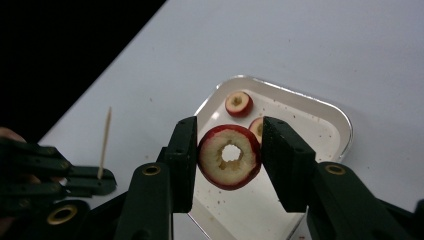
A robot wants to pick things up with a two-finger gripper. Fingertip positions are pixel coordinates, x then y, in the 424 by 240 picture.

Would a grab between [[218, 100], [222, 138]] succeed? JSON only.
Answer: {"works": false, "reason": "misses"}

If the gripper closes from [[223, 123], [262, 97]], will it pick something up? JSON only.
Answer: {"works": true}

